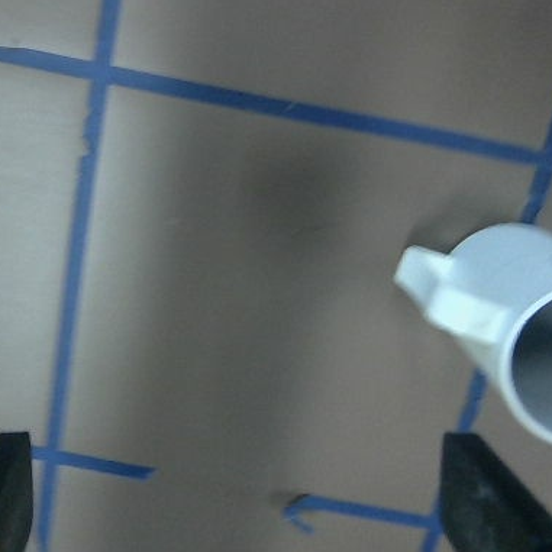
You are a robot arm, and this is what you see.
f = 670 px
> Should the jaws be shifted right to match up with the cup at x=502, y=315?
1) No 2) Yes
2)
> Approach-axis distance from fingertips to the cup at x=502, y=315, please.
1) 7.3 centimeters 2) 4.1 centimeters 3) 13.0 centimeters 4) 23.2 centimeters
3)
